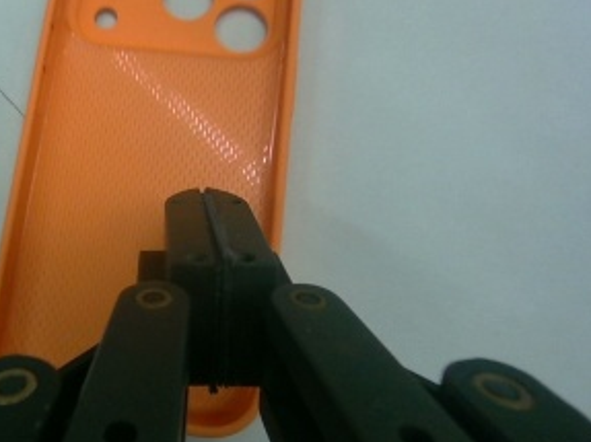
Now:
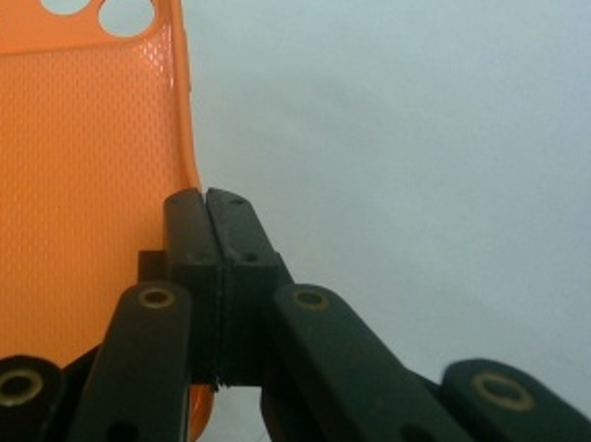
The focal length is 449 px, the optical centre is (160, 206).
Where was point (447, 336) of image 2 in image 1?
[552, 347]
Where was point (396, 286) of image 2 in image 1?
[483, 263]
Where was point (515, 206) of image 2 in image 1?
out of view
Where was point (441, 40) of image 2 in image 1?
out of view
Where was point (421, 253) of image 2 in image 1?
[529, 214]
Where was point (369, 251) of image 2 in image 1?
[449, 204]
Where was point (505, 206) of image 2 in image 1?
out of view
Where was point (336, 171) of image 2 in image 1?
[413, 67]
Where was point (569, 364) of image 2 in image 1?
out of view
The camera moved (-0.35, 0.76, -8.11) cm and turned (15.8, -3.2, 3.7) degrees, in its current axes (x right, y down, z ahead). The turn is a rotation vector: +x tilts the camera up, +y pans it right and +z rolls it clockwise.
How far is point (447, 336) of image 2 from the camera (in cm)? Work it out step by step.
Match in image 1: (552, 347)
Lens distortion: small
Corrected for the turn = (552, 347) rotated by (-15.8, 3.2, -3.7) degrees = (672, 480)
Disparity in x = 672 - 447 = 225 px
Pixels from centre = 672 - 160 = 512 px
Depth = (focal length · move right - pixels from centre · move ahead) / disparity = (449 · (-0.35) - 512 · (-8.11)) / 225 = (-157.15 - (-4152.32)) / 225 = 3995.17 / 225 = 17.8 cm
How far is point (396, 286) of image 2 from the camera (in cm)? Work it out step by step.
Match in image 1: (483, 263)
Lens distortion: small
Corrected for the turn = (483, 263) rotated by (-15.8, 3.2, -3.7) degrees = (556, 377)
Disparity in x = 556 - 396 = 160 px
Pixels from centre = 556 - 160 = 396 px
Depth = (focal length · move right - pixels from centre · move ahead) / disparity = (449 · (-0.35) - 396 · (-8.11)) / 160 = (-157.15 - (-3211.56)) / 160 = 3054.41 / 160 = 19.1 cm
